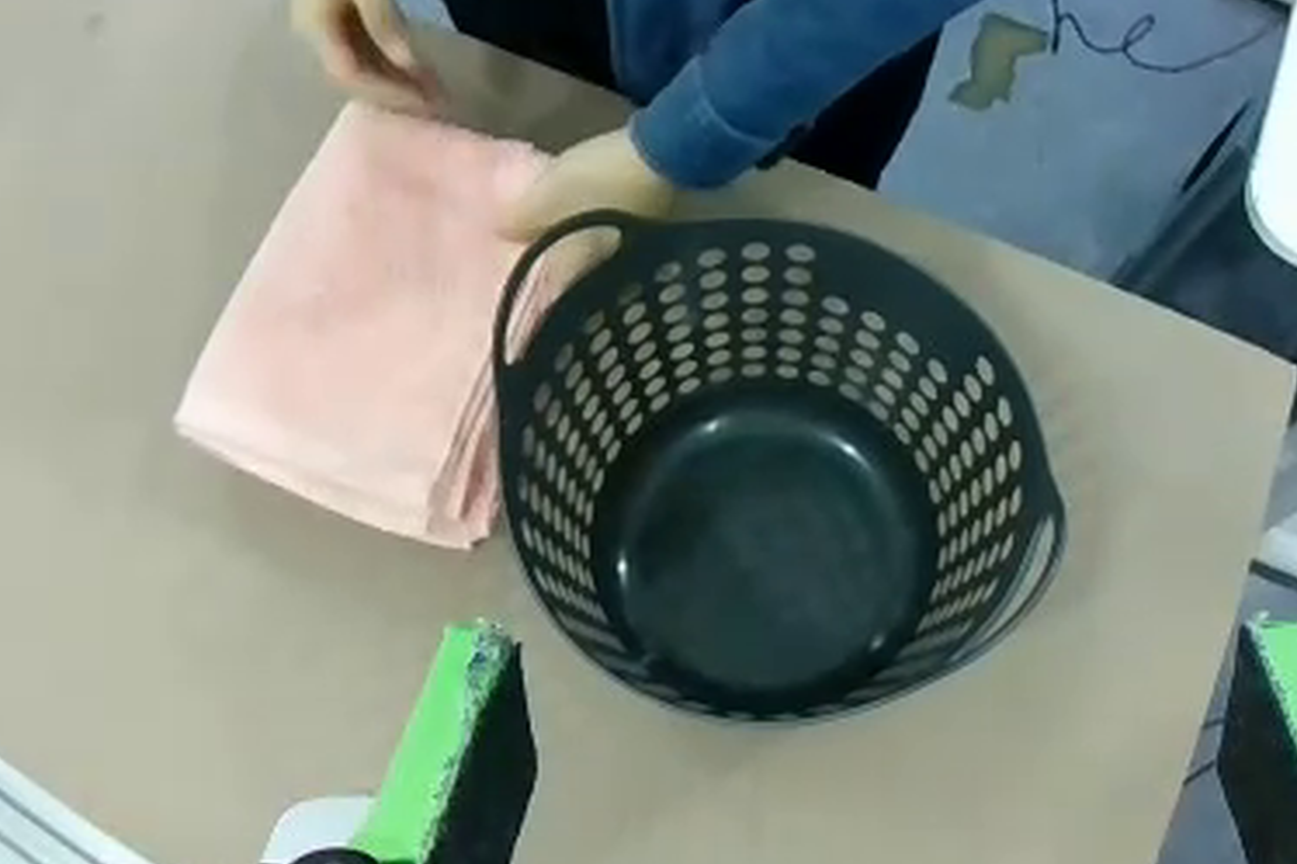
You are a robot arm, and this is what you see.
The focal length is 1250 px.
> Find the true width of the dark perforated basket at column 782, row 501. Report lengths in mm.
about 254 mm
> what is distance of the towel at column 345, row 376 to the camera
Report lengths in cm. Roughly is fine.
about 71 cm
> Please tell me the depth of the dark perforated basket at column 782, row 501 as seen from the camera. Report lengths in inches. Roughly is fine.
about 30 in
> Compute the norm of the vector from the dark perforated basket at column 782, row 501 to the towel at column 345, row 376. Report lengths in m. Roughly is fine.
about 0.27 m
